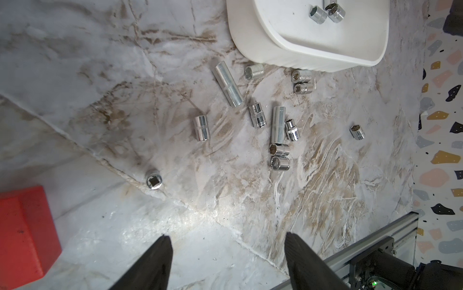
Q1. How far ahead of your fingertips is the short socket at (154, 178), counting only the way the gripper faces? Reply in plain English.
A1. Around 0.059 m forward.

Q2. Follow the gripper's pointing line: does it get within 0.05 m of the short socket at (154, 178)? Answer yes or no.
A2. no

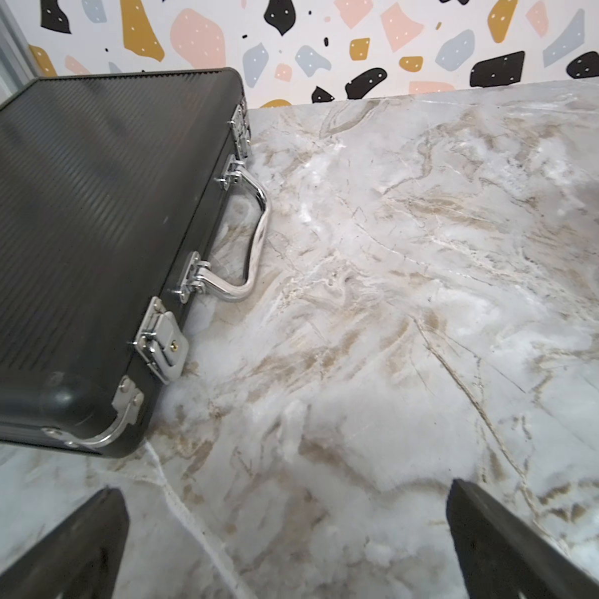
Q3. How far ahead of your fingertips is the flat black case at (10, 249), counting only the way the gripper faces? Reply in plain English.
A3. Around 0.113 m forward.

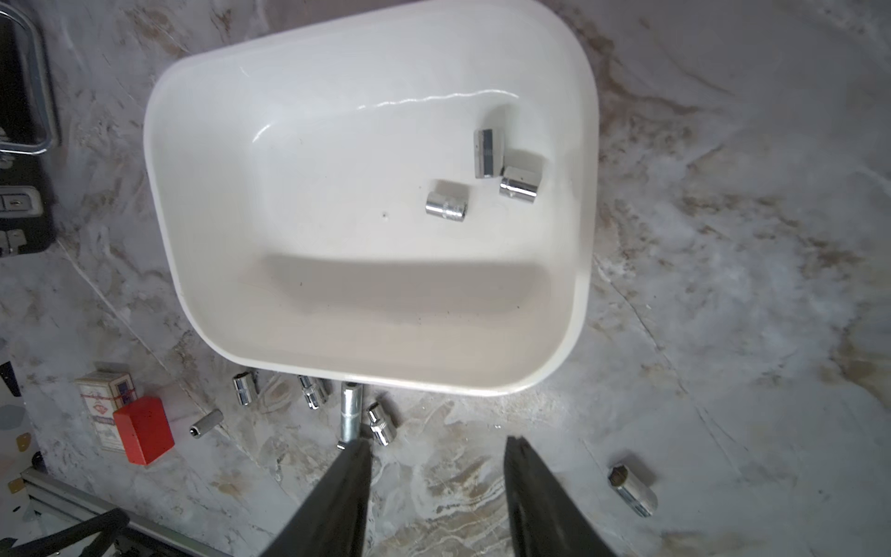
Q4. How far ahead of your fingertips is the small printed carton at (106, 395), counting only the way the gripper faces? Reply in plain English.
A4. Around 0.186 m forward.

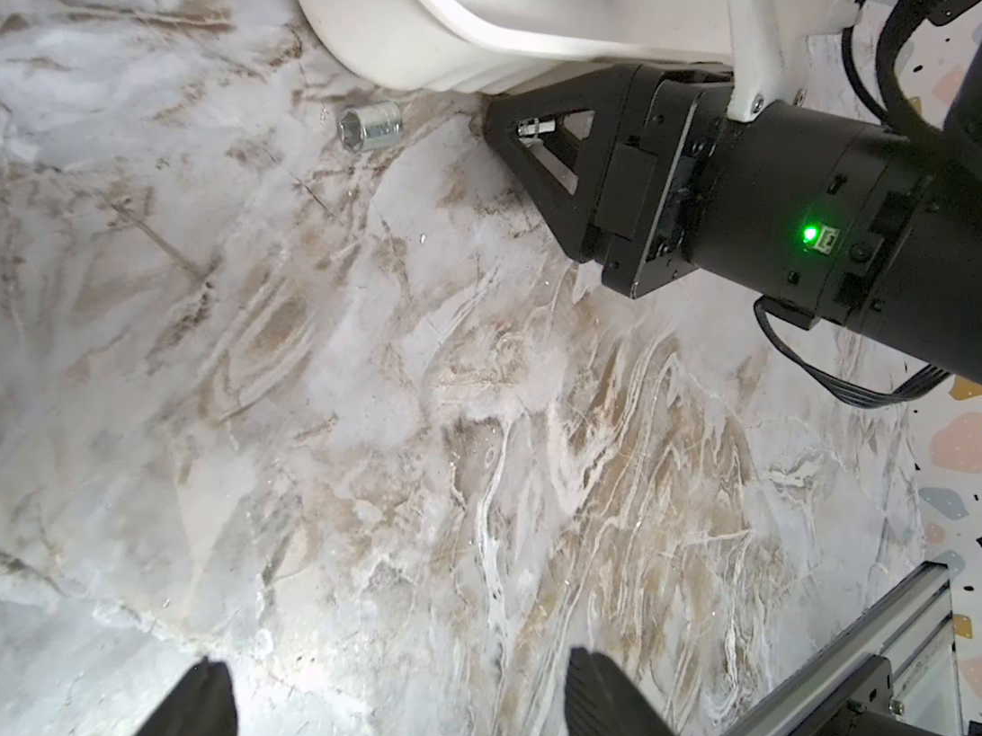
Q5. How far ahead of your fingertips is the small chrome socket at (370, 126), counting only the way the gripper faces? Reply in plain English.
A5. Around 0.165 m forward.

